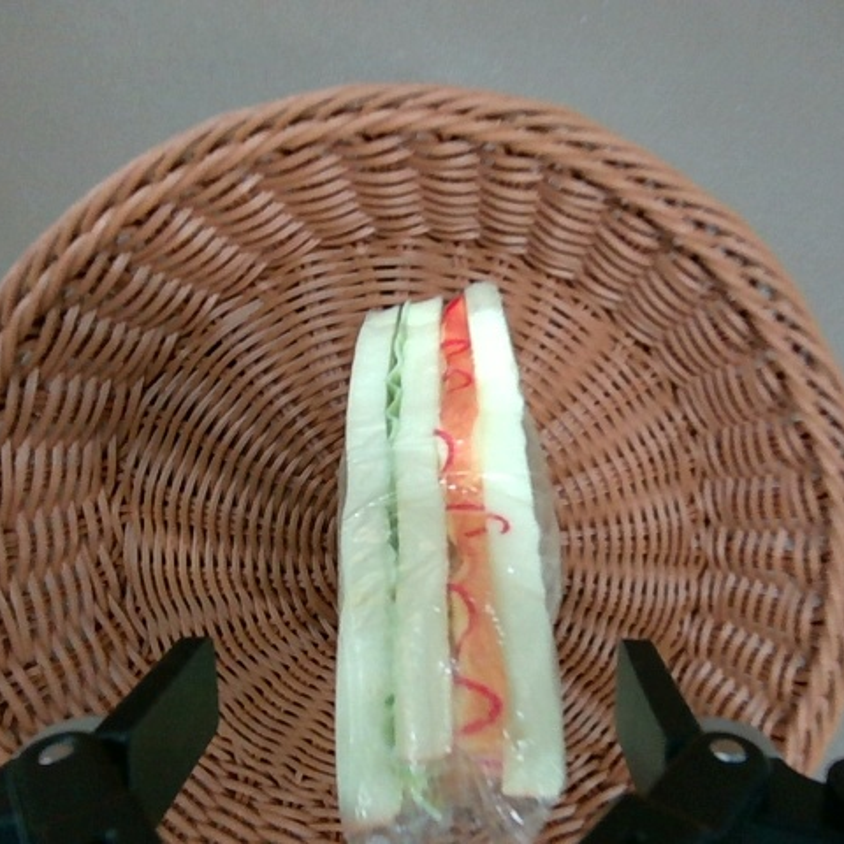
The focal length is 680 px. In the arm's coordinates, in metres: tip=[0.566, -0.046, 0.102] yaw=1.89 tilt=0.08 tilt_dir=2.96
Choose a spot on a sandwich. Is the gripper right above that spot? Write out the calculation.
Sandwich: at (442, 563)
Where the gripper would land: (421, 649)
Error right in the image: about 0.005 m
Error up in the image: about 0.022 m
Image right, in the arm's axes = (cos(yaw), sin(yaw)) = (cos(1.89), sin(1.89)) = (-0.314, 0.949)
Image up, in the arm's axes = (-sin(yaw), cos(yaw)) = (-0.949, -0.314)
Move = error right * image right + error up * image up = 0.005 * (-0.314, 0.949) + 0.022 * (-0.949, -0.314) = (-0.022, -0.002) m
Goal = tip + move = (0.566, -0.046) + (-0.022, -0.002) = (0.544, -0.048) m
Length of the move = sqrt((-0.022)^2 + (-0.002)^2) = 0.022 m
Lined up (within 0.02 m)? 0.022 >= 0.02, so no
